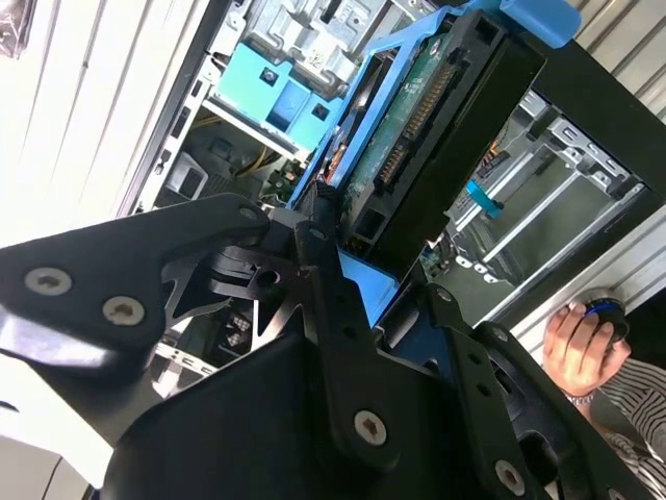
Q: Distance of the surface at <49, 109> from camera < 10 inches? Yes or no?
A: no
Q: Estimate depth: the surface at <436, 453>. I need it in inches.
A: around 2.9 inches
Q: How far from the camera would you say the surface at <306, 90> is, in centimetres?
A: around 28.7 centimetres
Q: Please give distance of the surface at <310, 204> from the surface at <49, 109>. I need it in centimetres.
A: around 47.9 centimetres
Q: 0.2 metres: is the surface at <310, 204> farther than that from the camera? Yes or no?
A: no
